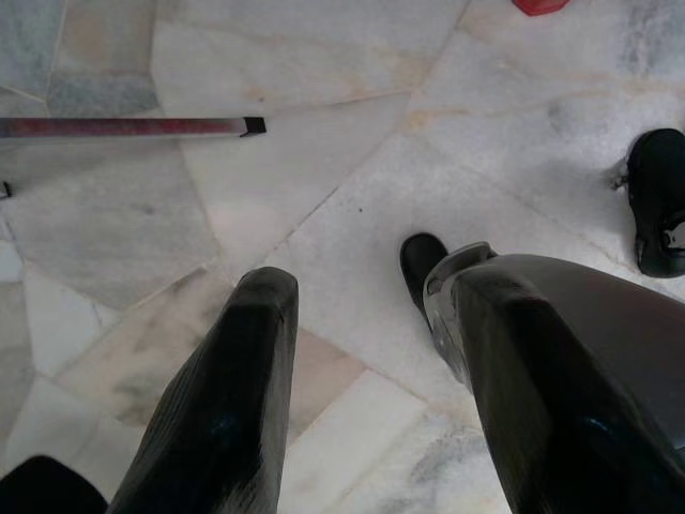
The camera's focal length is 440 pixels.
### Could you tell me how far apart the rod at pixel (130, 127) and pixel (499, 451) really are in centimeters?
48.8 centimetres

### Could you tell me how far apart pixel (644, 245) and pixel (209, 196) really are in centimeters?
61.3 centimetres

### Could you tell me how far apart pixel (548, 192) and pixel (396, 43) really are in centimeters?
29.0 centimetres

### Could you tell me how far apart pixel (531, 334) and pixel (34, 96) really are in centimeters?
78.7 centimetres

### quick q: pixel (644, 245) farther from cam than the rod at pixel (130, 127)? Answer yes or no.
yes

